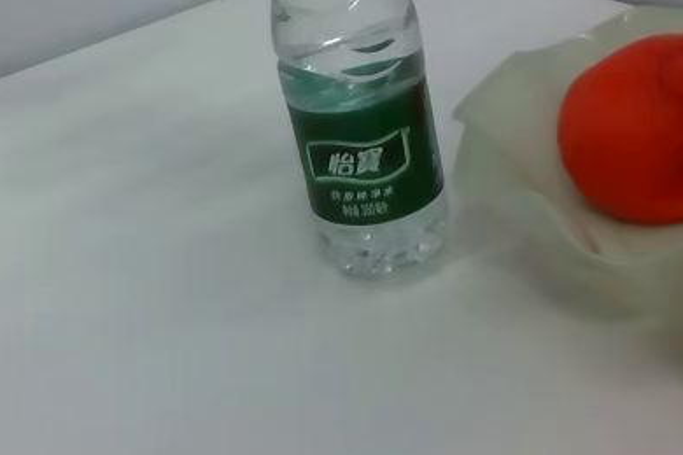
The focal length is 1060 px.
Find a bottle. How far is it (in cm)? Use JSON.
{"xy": [347, 37], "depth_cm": 41.1}
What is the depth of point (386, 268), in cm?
45.4
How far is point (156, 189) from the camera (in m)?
0.602
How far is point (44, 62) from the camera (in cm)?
90.1
